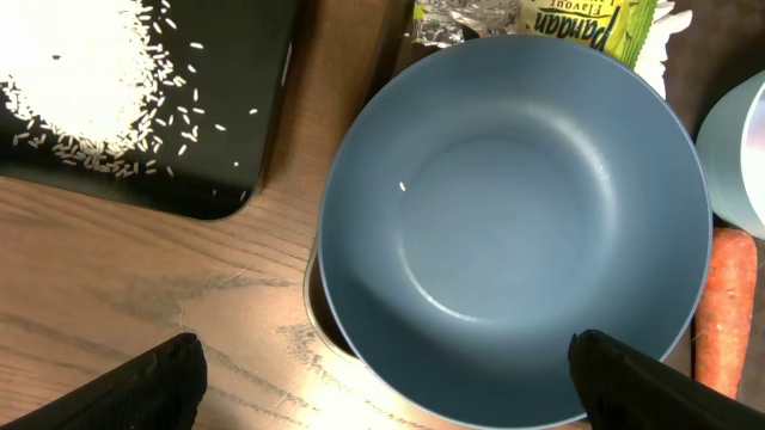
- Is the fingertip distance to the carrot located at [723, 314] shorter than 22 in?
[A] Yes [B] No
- A
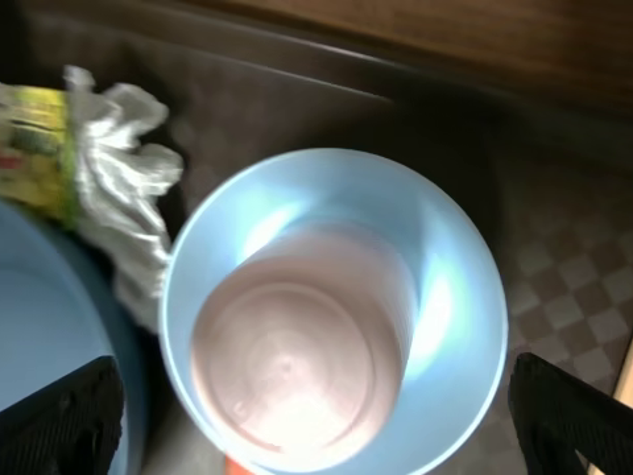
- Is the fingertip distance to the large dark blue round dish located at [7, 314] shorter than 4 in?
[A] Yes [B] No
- B
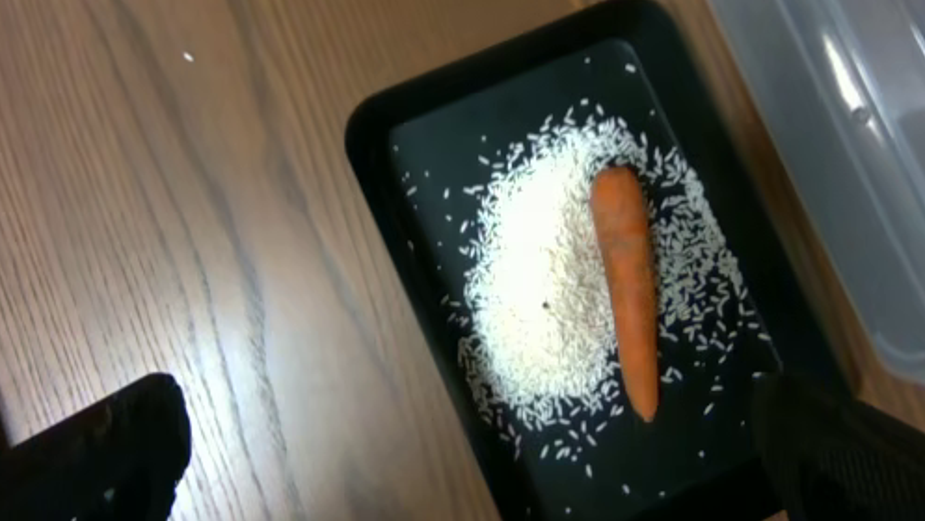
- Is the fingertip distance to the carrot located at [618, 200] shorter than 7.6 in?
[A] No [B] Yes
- A
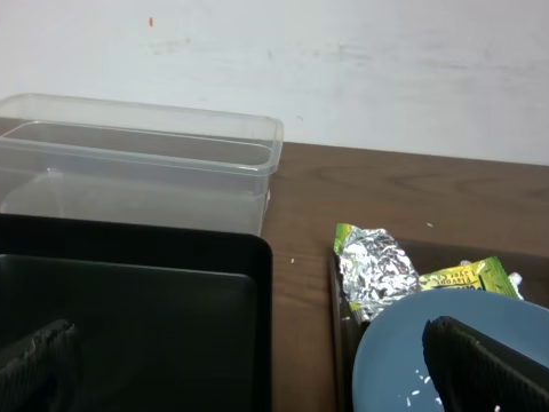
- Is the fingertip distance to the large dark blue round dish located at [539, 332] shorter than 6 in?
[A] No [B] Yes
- A
